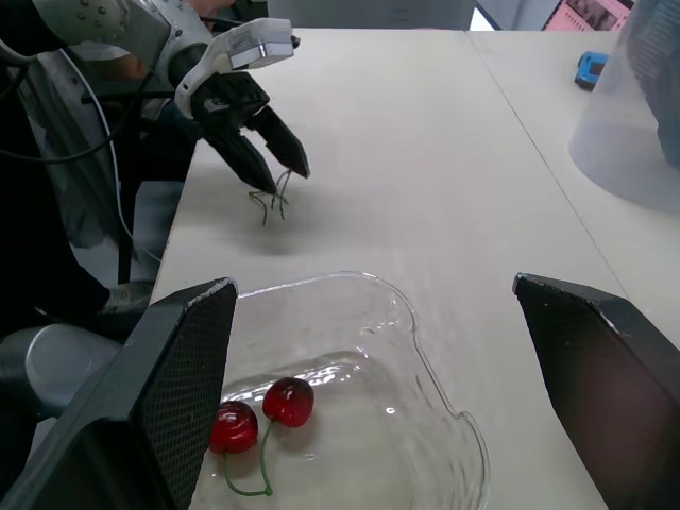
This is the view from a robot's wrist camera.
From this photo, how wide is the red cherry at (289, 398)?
Approximately 0.029 m.
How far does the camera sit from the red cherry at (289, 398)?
Approximately 0.252 m.
